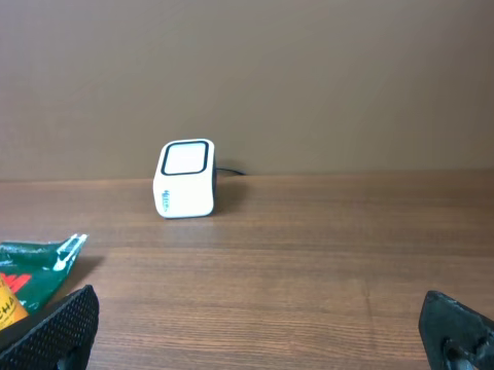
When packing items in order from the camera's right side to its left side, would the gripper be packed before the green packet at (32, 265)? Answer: Yes
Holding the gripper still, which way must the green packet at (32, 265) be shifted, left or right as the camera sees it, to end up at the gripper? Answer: Right
